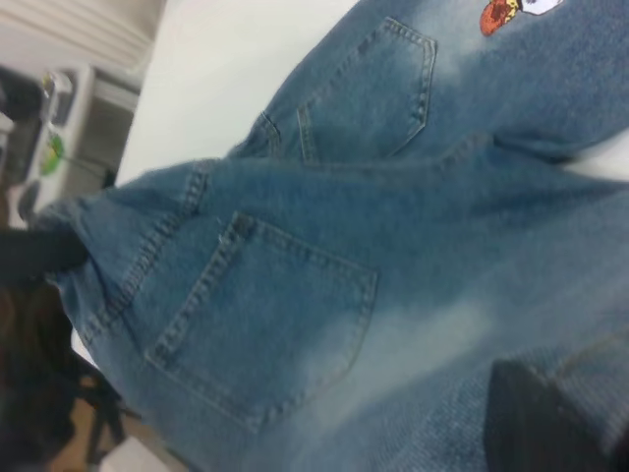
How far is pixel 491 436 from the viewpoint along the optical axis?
116mm

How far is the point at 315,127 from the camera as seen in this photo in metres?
0.539

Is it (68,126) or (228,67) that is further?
(68,126)

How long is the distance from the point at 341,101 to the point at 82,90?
41.61 inches

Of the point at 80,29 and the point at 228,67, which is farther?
the point at 80,29

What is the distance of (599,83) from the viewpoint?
0.347 meters

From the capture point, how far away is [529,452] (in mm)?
90

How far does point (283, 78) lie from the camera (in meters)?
0.605

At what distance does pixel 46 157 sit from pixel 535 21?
133.4cm

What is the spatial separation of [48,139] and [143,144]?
2.608 feet

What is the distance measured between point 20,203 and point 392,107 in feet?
4.353

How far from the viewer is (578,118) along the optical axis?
0.355m

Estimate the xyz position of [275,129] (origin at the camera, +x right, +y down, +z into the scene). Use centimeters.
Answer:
(-3.2, -10.9, 58.3)

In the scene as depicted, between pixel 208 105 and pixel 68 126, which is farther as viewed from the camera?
pixel 68 126

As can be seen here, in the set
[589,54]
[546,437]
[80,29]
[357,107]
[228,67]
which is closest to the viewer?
[546,437]

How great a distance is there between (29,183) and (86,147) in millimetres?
192

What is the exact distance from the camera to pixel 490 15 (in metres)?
0.416

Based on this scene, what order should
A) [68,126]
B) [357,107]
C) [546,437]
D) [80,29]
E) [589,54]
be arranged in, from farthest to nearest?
[68,126], [80,29], [357,107], [589,54], [546,437]

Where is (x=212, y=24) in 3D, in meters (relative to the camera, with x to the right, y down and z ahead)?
(-0.118, -0.267, 0.743)

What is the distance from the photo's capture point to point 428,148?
43.2 cm

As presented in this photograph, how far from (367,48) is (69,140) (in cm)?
108.3

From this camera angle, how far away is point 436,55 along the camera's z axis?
0.449 meters

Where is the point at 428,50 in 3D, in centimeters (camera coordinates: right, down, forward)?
(9.1, -14.4, 45.7)
